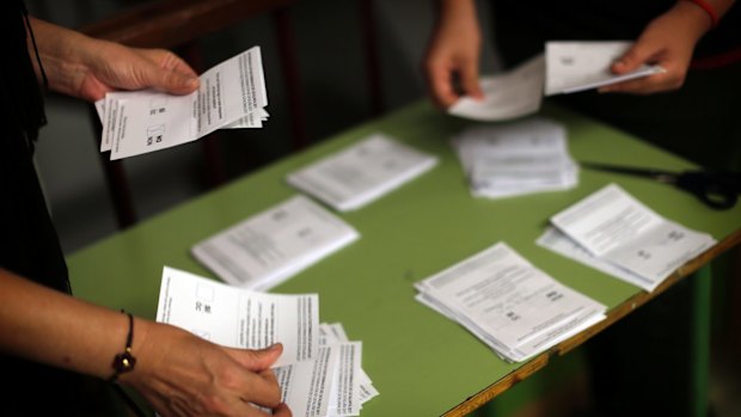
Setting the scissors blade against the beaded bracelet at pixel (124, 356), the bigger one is the scissors blade.
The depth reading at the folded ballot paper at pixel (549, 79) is 1.40 m.
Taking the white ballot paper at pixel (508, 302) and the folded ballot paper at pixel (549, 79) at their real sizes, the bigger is the folded ballot paper.
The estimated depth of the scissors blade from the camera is 1.43 m.
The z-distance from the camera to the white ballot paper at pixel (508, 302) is 1.26 m.
